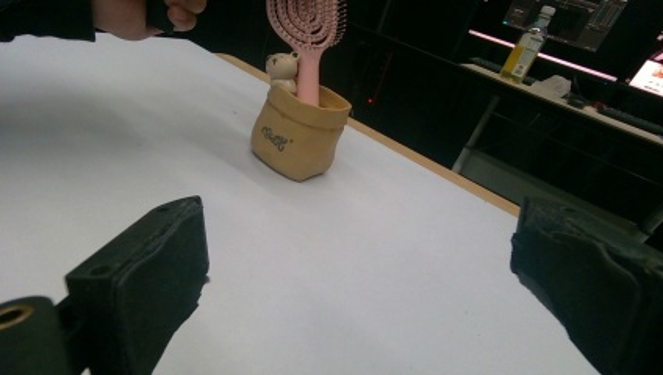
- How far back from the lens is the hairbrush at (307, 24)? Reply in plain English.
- Roughly 31.2 centimetres.
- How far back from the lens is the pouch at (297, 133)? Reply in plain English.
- Roughly 30.1 centimetres.
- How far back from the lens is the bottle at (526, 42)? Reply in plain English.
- Roughly 114.8 centimetres.
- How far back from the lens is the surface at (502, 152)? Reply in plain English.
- Roughly 164.7 centimetres.
